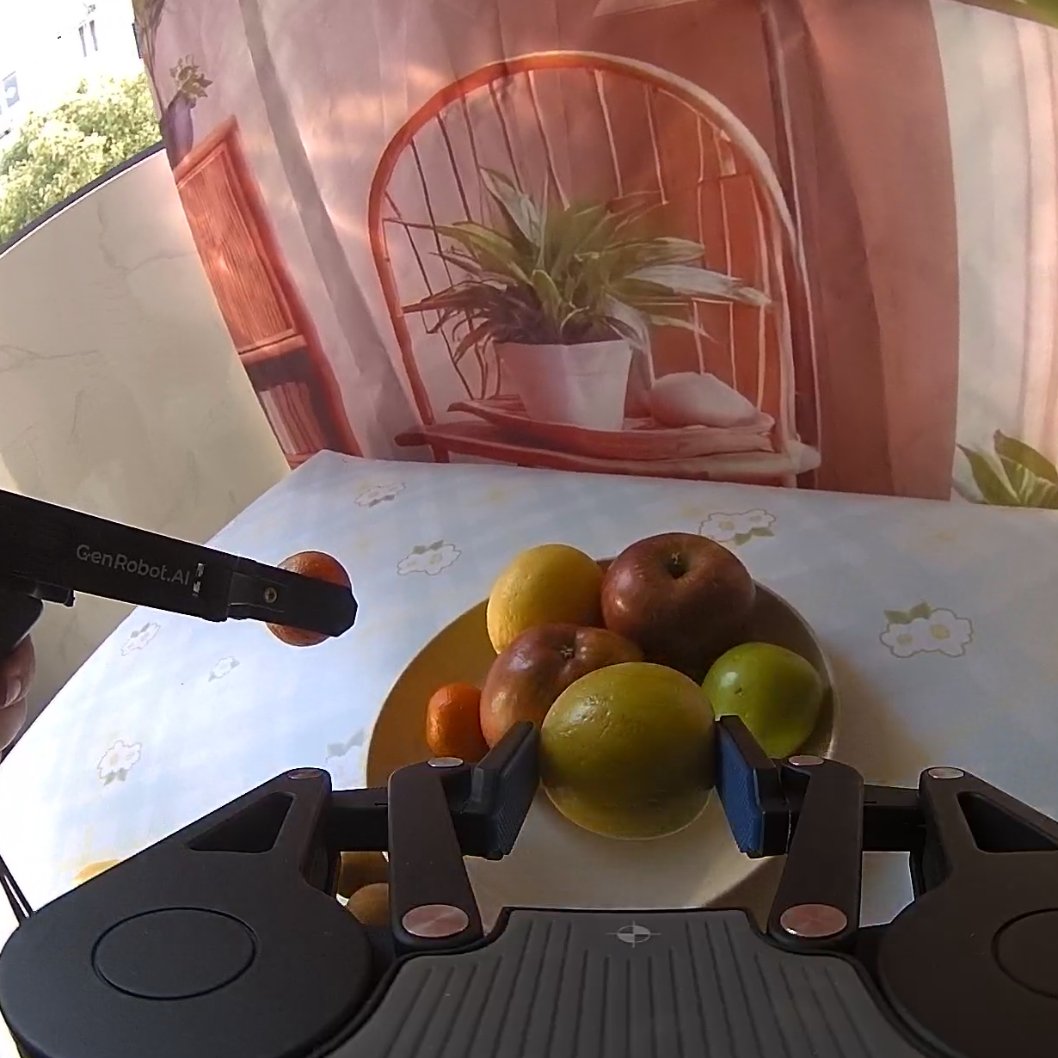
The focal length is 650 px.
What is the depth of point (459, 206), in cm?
49.0
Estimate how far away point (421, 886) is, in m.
0.063
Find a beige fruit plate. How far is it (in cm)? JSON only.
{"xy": [557, 864], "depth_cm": 22.9}
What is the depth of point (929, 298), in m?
0.398
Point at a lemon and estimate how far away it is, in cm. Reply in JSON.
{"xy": [629, 732], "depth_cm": 12.1}
